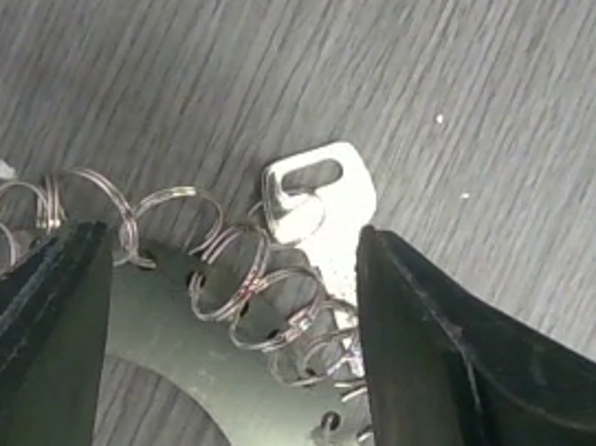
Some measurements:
The actual distance between the spot at pixel (x=539, y=244) and the small silver key near (x=315, y=194) is close to 2.1 inches.
The range from the camera to the small silver key near (x=315, y=194) is 7.6 inches.
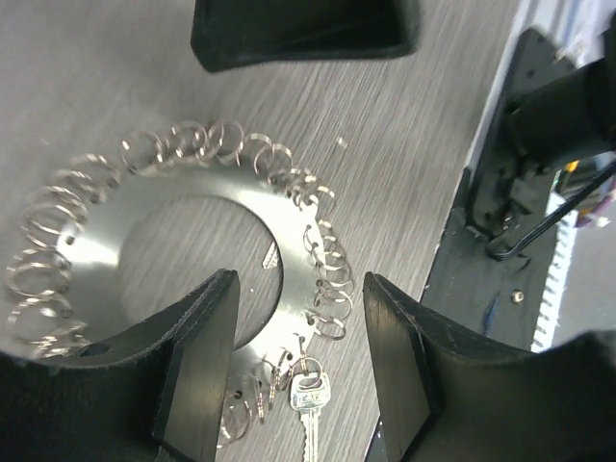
The actual distance between the spot at pixel (x=574, y=101) and the key near (x=310, y=397) is close to 10.1 inches.
The range from the camera to the key near (x=310, y=397) is 8.5 inches.
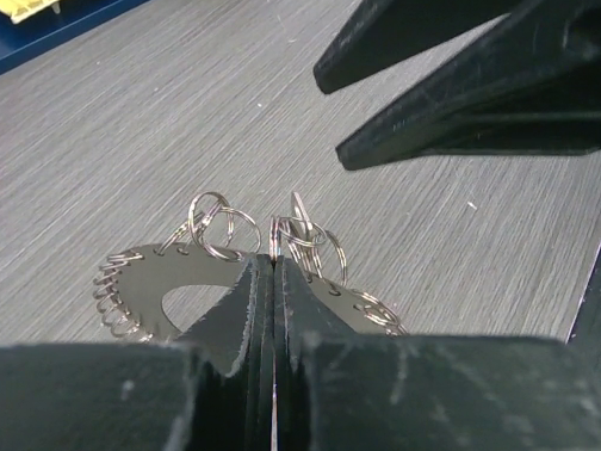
The actual distance between the spot at pixel (x=278, y=61) and the spot at pixel (x=242, y=246) is close to 7.8 inches.
The range from the camera to the spot at pixel (x=541, y=259) is 13.7 inches.
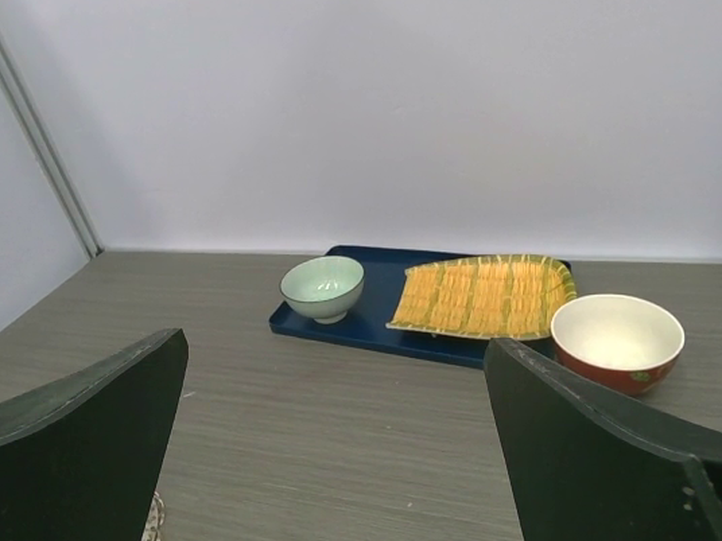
The actual distance between the spot at pixel (x=454, y=493) and the spot at pixel (x=266, y=403) is close to 9.3 inches.
The range from the camera to the spot at pixel (x=92, y=14) is 30.9 inches.
